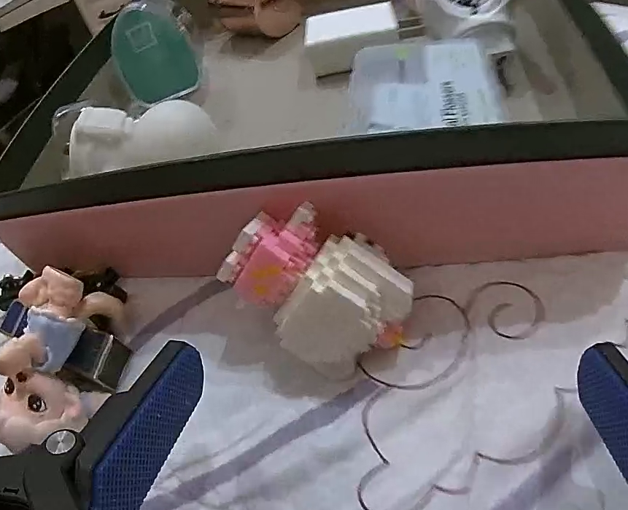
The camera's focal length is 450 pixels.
Prompt: What's the depth of pixel (443,328) in this frame? Tell me briefly.
Response: The depth is 14.0 cm.

Prompt: Could you work out the distance between pixel (486,159) and pixel (299,362)? Tell me briefly.
Response: I'd say 8.8 cm.

Prompt: What's the camera depth reading for pixel (486,159)? Tell me briefly.
Response: 11.2 cm from the camera.

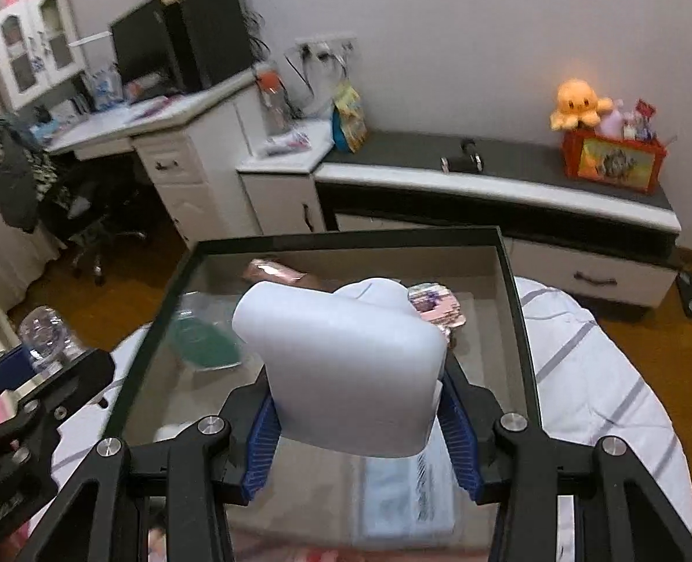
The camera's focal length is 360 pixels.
Prompt: What's the depth of pixel (479,262) in this frame? Tell me briefly.
Response: The depth is 28.6 cm.

Prompt: Could you work out the distance between pixel (546,342) and pixel (479,262)? Tell me briefly.
Response: I'd say 8.8 cm.

Prompt: What's the camera depth reading for pixel (546,342)? Tell me briefly.
Response: 24.4 cm from the camera.

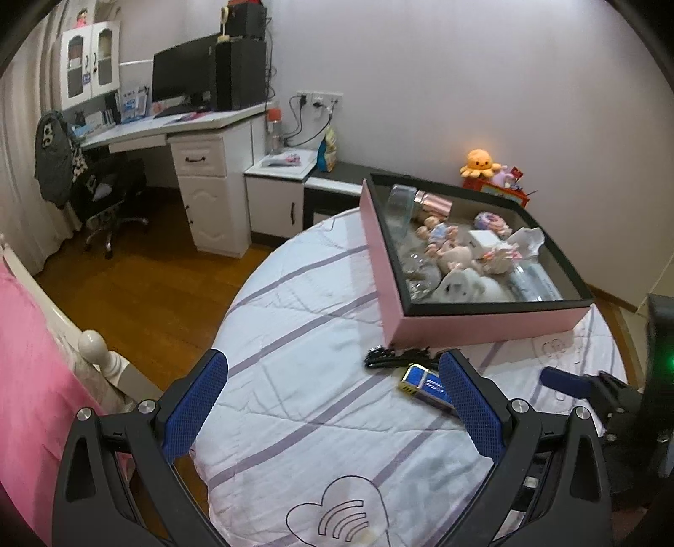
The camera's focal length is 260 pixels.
Prompt: What's the depth of pixel (486,316) in this frame? Tell me briefly.
Response: The depth is 18.5 cm.

Prompt: Could you work out the distance between pixel (311,144) and pixel (486,316)? Tell me briefly.
Response: I'd say 137.6 cm.

Prompt: What's the camera depth reading for pixel (361,156)? Tell me briefly.
Response: 131.1 cm from the camera.

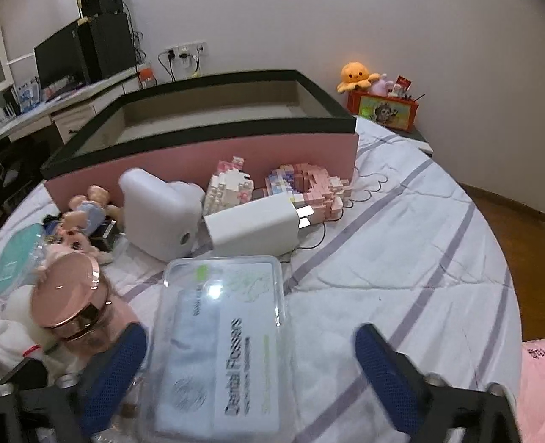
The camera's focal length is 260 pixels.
Prompt: What's the depth of pixel (317,440) in this frame? Tell me briefly.
Response: The depth is 8.3 cm.

Prompt: Could you work out the distance between pixel (126,85) and pixel (365,370)? Tell me briefly.
Response: I'd say 147.0 cm.

Prompt: What's the camera depth reading for pixel (409,117)? Tell me briefly.
Response: 105.1 cm from the camera.

